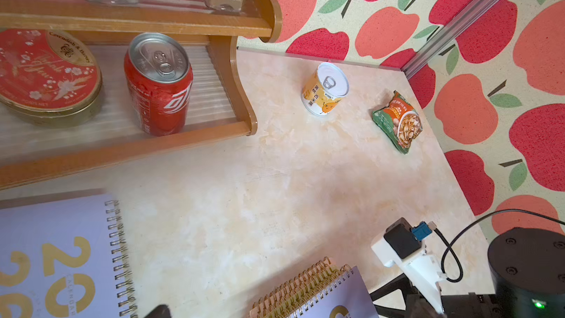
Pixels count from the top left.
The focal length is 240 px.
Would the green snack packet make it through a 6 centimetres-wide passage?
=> No.
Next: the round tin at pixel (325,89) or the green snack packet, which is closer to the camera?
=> The round tin.
